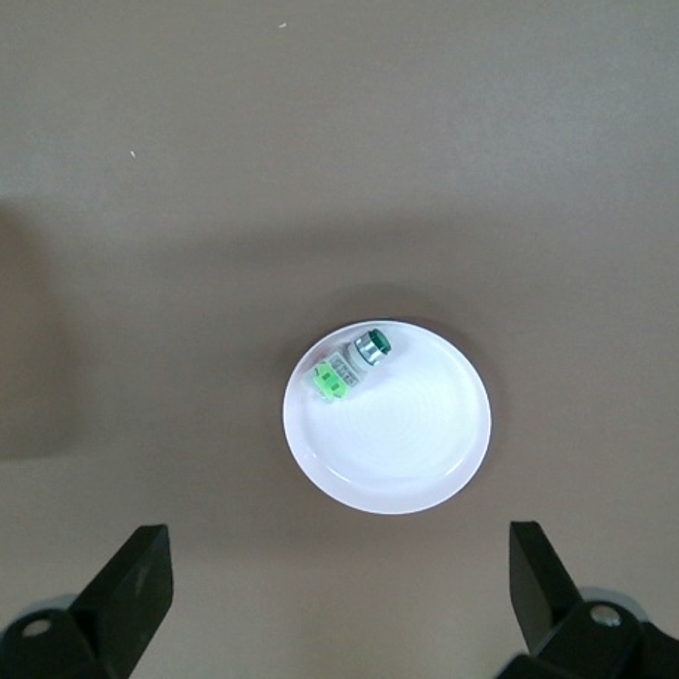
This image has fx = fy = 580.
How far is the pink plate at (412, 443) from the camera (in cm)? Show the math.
Physical span ≈ 18.5 cm
Edges: (314, 345), (459, 490)
Span in pixels = √((459 − 314)² + (490 − 345)²) = 205 px
Depth = focal length × physical span ÷ span in pixels = 580 × 18.5 ÷ 205 = 52.3 cm
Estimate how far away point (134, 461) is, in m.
0.57
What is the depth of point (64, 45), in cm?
47.5
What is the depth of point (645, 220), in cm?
45.4
